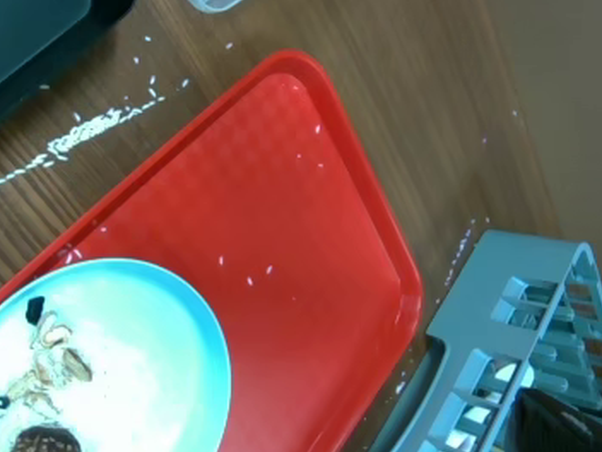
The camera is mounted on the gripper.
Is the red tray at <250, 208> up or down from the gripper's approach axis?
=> down
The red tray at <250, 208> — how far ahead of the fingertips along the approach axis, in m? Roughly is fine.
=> ~0.30 m
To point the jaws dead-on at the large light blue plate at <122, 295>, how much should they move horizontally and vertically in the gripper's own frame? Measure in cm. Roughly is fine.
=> left: 7 cm; down: 12 cm
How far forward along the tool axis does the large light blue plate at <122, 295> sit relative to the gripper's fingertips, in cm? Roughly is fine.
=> ~21 cm
